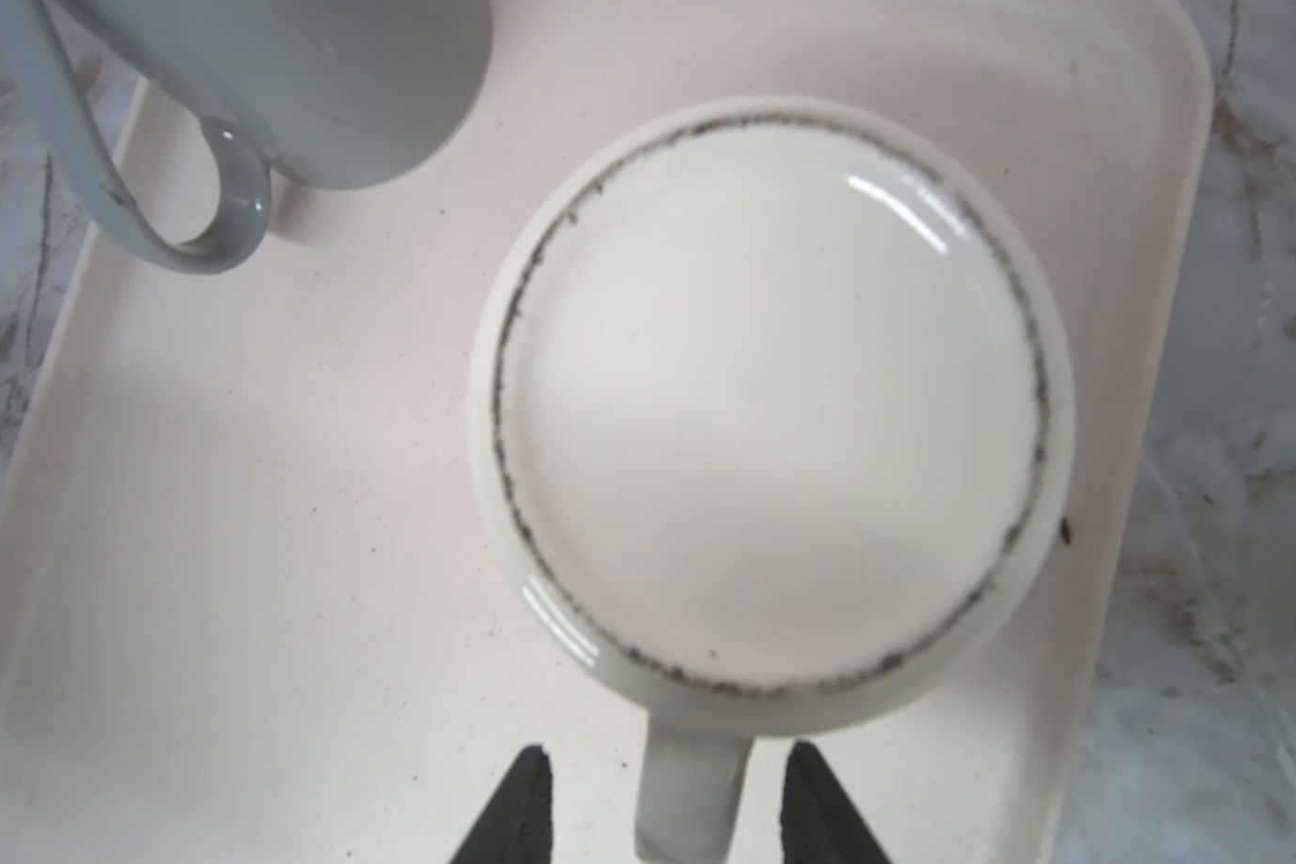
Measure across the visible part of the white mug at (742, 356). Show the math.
Real size: about 7.7 cm
Edges: (635, 130), (905, 701)
Apparent size = sqrt((905 - 635)^2 + (701 - 130)^2) = 632 px
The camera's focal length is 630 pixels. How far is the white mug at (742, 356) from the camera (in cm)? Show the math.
Depth = focal length * real size / apparent size = 630 * 7.7 / 632 = 7.7 cm
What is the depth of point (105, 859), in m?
0.168
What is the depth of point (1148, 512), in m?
0.151
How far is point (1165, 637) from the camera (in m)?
0.148
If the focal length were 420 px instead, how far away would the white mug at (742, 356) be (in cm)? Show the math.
Depth = focal length * real size / apparent size = 420 * 7.7 / 632 = 5.1 cm
